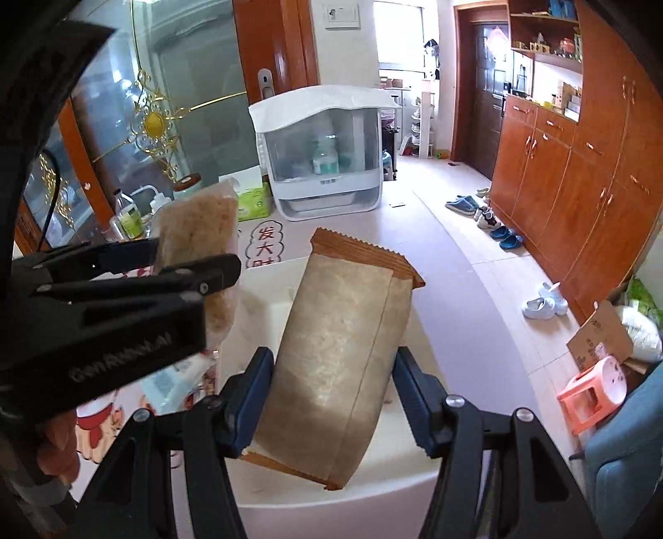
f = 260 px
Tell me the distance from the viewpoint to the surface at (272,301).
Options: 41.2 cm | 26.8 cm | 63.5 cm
41.2 cm

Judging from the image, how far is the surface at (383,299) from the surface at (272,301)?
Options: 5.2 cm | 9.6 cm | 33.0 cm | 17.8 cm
33.0 cm

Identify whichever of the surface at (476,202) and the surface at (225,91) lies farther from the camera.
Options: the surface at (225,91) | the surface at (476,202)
the surface at (476,202)

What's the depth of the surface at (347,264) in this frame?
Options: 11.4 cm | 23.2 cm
11.4 cm

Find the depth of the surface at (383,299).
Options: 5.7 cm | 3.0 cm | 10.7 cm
10.7 cm

